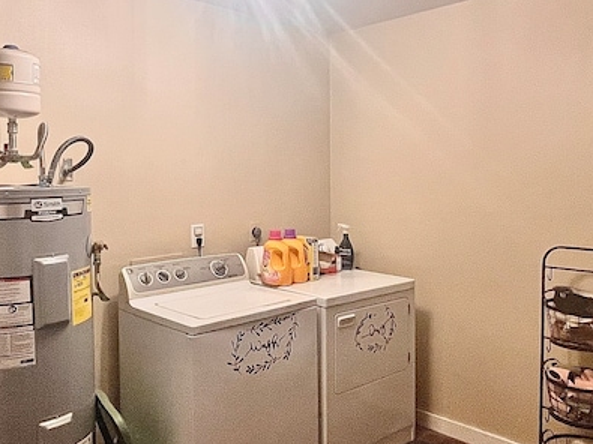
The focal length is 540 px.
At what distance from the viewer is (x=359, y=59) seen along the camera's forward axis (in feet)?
10.4

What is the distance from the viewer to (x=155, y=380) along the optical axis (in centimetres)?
217

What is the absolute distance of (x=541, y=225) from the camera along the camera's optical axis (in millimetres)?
2463

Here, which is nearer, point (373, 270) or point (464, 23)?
point (464, 23)

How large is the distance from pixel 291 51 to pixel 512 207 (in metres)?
1.55

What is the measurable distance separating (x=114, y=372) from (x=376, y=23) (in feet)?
7.57

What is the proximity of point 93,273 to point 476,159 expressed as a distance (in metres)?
1.85

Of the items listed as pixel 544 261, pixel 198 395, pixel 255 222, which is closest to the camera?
pixel 198 395

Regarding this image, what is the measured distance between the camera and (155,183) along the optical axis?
8.55 feet

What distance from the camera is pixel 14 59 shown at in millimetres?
1896

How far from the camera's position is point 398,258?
10.1 ft

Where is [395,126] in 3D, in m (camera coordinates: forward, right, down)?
(3.01, 0.56, -0.54)

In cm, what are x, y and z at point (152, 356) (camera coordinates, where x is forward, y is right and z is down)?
(218, -57, 53)

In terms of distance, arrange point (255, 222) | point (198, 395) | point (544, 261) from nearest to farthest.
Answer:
1. point (198, 395)
2. point (544, 261)
3. point (255, 222)

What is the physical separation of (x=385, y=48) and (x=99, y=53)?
154 centimetres

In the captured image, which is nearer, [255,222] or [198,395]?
[198,395]

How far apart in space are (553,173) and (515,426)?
4.06ft

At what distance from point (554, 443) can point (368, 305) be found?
1017mm

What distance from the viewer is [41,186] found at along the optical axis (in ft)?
5.88

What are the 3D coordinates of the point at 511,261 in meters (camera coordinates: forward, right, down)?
(2.57, 1.04, 0.19)

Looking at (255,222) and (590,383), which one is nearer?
(590,383)

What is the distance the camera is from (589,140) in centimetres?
228

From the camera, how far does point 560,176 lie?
2.38 metres
